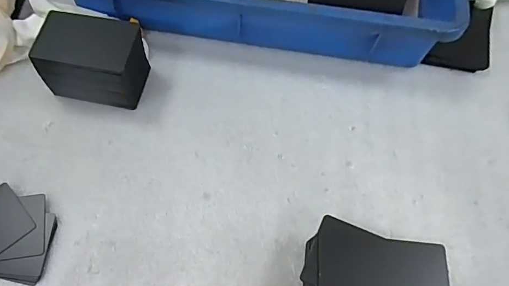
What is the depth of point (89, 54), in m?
0.327
